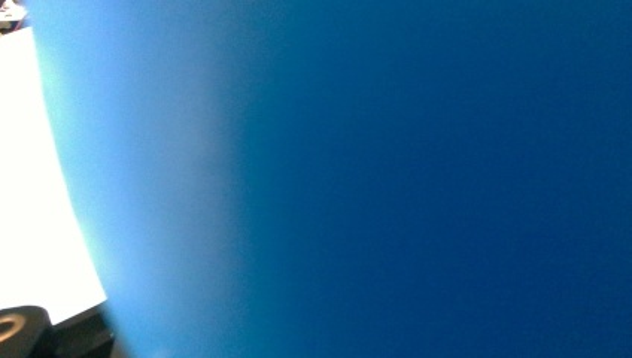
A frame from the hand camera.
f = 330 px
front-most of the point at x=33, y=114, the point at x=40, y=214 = the point at x=40, y=214
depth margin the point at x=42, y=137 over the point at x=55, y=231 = 6.5 cm
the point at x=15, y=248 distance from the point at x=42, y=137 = 11.3 cm
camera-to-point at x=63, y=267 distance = 18.6 cm
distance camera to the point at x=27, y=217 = 21.3 cm
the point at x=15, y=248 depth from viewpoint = 19.9 cm
